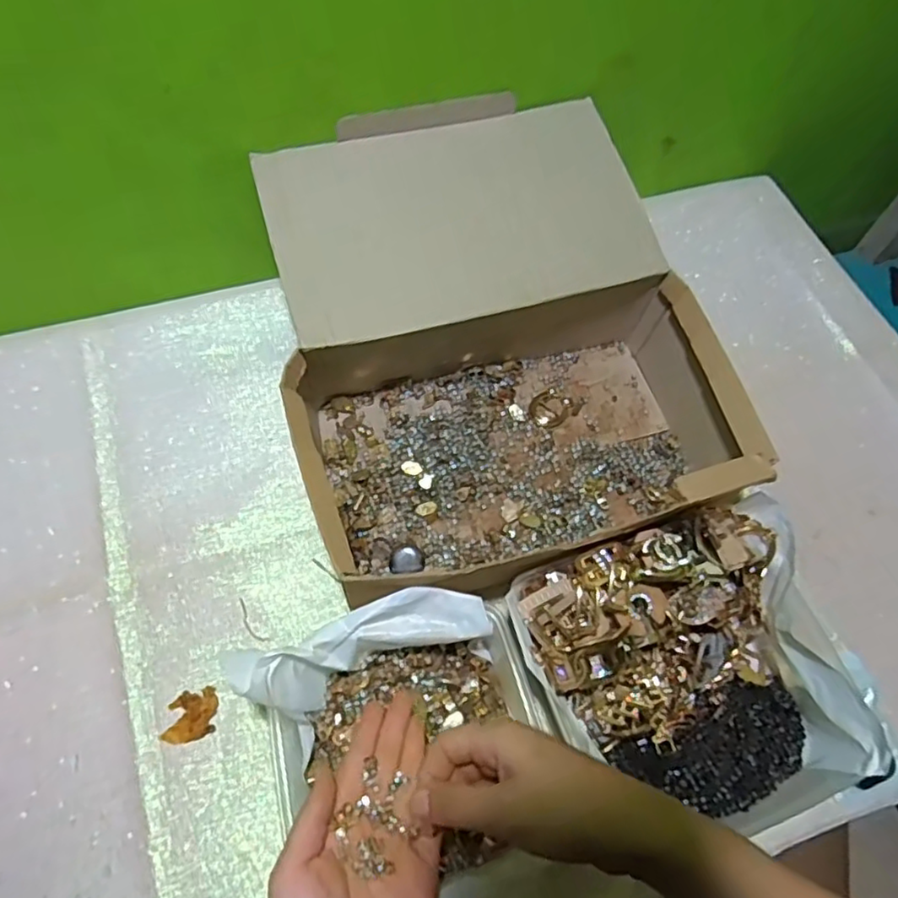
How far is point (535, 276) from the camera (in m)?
0.469
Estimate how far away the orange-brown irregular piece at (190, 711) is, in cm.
45.3
